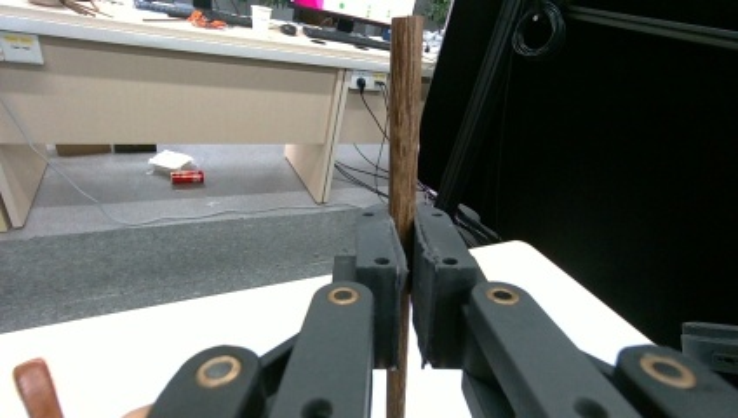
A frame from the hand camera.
Prompt: Which of these is closer to the viewer: point column 230, row 126 or the brown stick near column 404, row 131? Answer in a sentence.
Response: The closer one is the brown stick near column 404, row 131.

Prompt: Which has the larger distance to the camera, point column 486, row 209 or point column 51, row 119? Answer in a sentence.
Response: Point column 486, row 209 lies farther out.

Prompt: Estimate depth: point column 67, row 300. Measure in cm. A rough figure will do. Tell me briefly.
Response: Roughly 115 centimeters.

